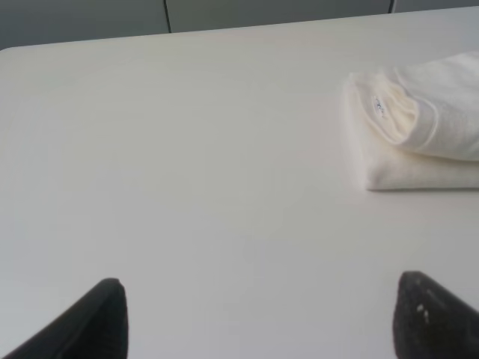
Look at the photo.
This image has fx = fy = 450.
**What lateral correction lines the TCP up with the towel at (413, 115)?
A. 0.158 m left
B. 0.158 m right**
B.

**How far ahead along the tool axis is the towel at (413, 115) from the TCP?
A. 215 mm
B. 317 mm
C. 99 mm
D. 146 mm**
B.

